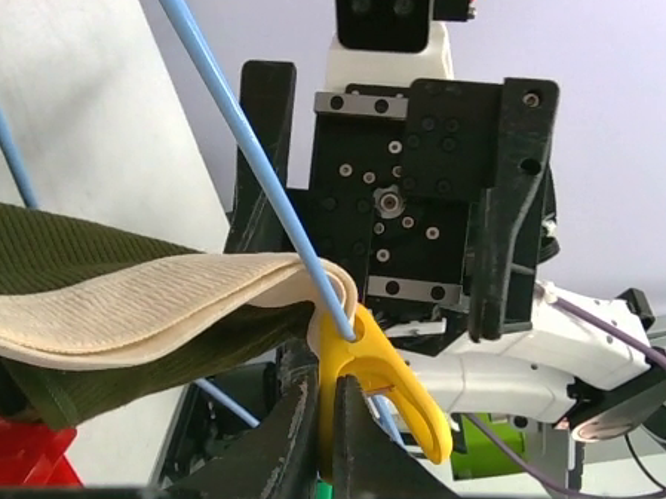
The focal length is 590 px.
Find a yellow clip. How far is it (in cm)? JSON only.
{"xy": [371, 358], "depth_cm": 15.4}
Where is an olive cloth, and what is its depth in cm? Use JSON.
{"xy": [80, 318], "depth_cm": 14.3}
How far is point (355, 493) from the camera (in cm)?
7.4
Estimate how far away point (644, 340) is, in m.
0.453
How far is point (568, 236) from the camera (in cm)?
77.3
